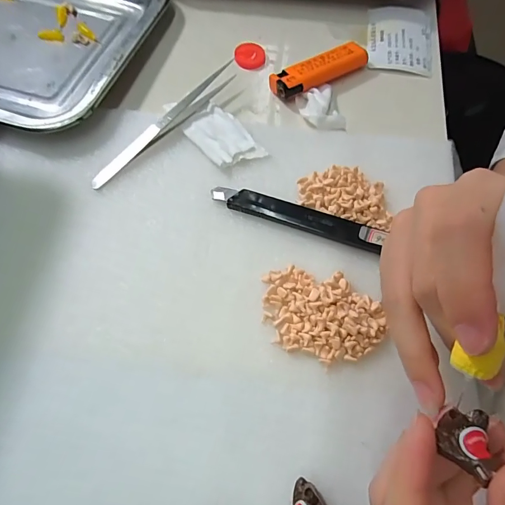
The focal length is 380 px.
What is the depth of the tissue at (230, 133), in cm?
27.4
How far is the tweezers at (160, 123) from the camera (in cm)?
27.7
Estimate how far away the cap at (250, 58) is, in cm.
31.2
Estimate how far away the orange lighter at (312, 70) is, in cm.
30.3
